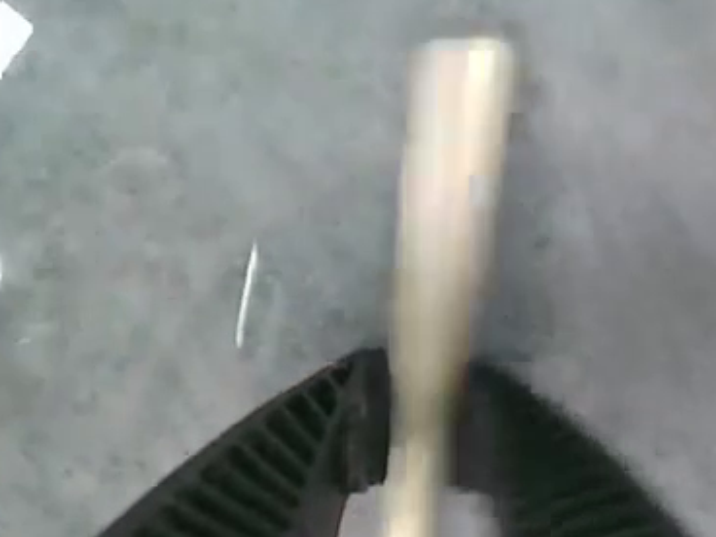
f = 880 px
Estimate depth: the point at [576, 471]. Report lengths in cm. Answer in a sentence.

The camera is 9.9 centimetres from the point at [576, 471].

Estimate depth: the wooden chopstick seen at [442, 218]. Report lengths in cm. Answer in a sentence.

The camera is 11.1 centimetres from the wooden chopstick seen at [442, 218].

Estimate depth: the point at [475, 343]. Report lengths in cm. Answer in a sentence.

The camera is 11.8 centimetres from the point at [475, 343].

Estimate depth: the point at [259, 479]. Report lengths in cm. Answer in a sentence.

The camera is 10.1 centimetres from the point at [259, 479].

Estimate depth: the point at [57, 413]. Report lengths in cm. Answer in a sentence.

The camera is 12.7 centimetres from the point at [57, 413].

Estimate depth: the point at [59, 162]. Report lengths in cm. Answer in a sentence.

The camera is 11.3 centimetres from the point at [59, 162].

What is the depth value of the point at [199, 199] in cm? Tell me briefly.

Around 11.4 centimetres.

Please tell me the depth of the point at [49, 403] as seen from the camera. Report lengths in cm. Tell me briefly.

Close to 12.6 centimetres.

